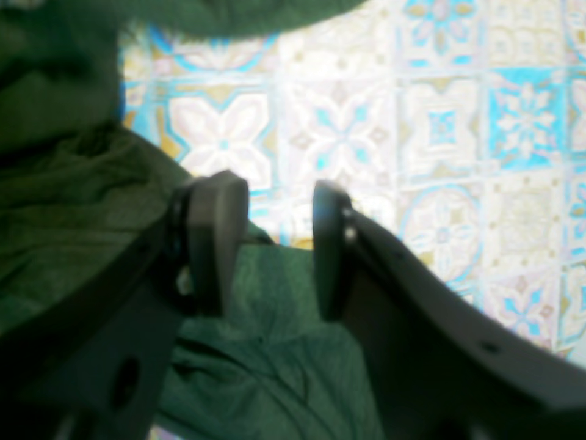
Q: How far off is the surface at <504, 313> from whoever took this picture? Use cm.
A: It's about 32.4 centimetres away.
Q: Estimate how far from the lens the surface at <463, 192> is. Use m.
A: Close to 0.296 metres.
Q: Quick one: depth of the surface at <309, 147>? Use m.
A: The camera is 0.245 metres from the surface at <309, 147>.
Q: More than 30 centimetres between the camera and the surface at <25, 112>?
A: no
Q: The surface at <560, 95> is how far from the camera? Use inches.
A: 12.8 inches, roughly.
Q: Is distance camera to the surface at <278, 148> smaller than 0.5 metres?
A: yes
